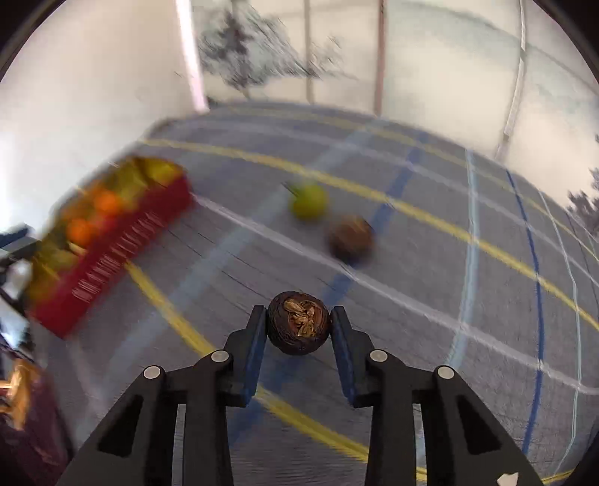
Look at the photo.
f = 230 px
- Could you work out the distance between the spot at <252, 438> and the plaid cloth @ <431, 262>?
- About 201 mm, straight-line.
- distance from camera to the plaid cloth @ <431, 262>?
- It's roughly 187 mm from the lens.
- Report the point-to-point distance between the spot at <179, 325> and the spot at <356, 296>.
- Close to 141 mm.
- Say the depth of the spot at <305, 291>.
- 175 mm or so.
